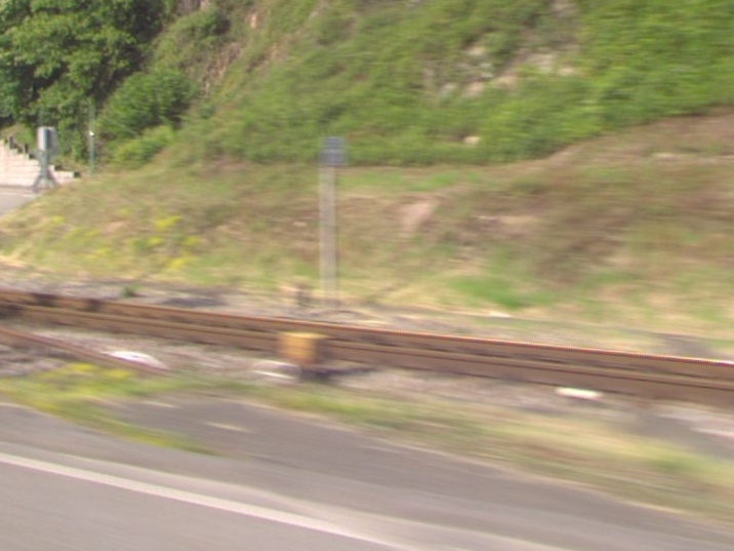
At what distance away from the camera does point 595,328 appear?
1211cm

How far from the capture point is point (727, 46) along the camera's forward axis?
1682 cm

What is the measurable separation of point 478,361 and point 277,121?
15117mm

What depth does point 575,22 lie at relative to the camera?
769 inches

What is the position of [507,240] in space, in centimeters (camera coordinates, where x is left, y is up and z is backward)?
(-205, 51, -1495)

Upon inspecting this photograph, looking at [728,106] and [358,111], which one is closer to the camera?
[728,106]

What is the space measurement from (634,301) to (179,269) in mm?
8922

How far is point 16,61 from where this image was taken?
199 feet

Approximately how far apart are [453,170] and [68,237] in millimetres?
8998

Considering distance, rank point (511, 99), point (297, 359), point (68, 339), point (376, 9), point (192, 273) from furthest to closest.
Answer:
1. point (376, 9)
2. point (511, 99)
3. point (192, 273)
4. point (68, 339)
5. point (297, 359)

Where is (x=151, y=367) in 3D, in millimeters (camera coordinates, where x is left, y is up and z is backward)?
(1905, -777, -8874)

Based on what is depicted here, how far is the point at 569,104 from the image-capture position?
18.8m

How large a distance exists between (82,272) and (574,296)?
10.7m

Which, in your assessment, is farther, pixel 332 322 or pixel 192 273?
pixel 192 273

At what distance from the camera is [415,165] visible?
19.7 m

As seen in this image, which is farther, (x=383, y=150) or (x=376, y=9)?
(x=376, y=9)

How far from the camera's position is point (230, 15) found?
182 feet

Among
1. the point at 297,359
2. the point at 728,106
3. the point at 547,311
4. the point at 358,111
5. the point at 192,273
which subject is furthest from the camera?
the point at 358,111

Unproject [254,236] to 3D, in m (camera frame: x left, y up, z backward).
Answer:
(2.07, 0.69, -18.38)

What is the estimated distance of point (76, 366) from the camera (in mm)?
9472

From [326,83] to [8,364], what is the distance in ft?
49.6

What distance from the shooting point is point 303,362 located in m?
8.47

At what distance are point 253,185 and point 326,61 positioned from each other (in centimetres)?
534
